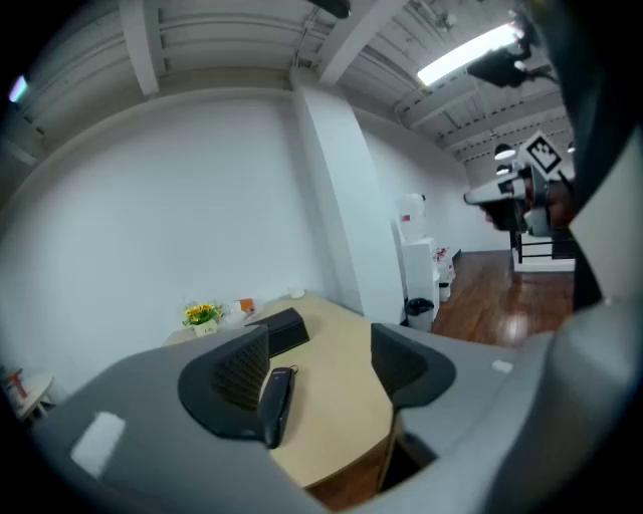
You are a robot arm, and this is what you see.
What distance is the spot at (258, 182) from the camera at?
99.6 cm
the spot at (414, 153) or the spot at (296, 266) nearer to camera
the spot at (296, 266)
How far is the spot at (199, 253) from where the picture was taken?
80.3 cm
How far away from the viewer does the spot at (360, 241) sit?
109.2 cm
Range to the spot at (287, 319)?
50.1 cm
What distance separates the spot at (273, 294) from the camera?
103.1 cm
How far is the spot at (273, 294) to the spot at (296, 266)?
26.6 cm
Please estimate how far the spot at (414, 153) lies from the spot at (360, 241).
226.3 cm
